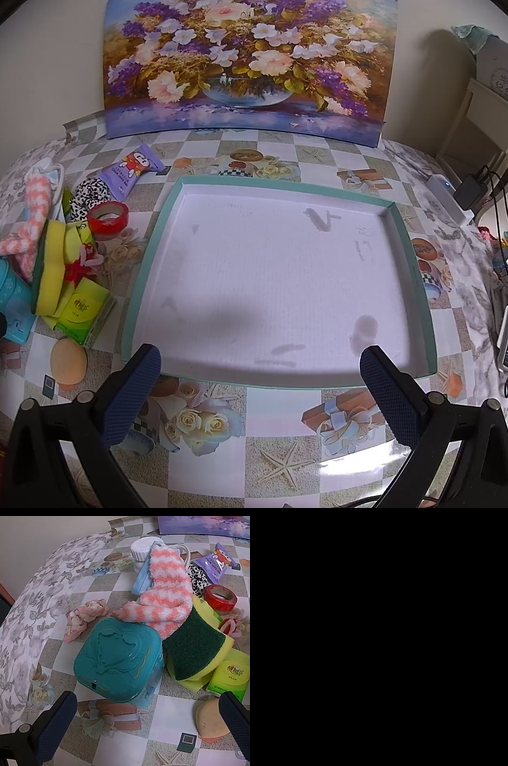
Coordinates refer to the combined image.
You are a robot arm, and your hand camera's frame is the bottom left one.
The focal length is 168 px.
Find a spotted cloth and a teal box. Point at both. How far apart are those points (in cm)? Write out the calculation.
Spotted cloth: at (198, 581), depth ≈ 26.0 cm
Teal box: at (117, 659), depth ≈ 15.1 cm
Offset in the image plane ≈ 16.5 cm
Depth offset = 26.0 − 15.1 = 10.9 cm
Distance = √(offset in the image plane² + depth offset²) = √(16.5² + 10.9²) = 19.8 cm
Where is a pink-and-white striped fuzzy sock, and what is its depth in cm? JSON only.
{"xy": [165, 595], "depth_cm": 18.8}
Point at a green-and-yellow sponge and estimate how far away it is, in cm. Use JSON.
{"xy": [193, 648], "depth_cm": 17.9}
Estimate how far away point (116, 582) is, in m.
0.340
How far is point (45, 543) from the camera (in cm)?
60.4
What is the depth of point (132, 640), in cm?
15.6
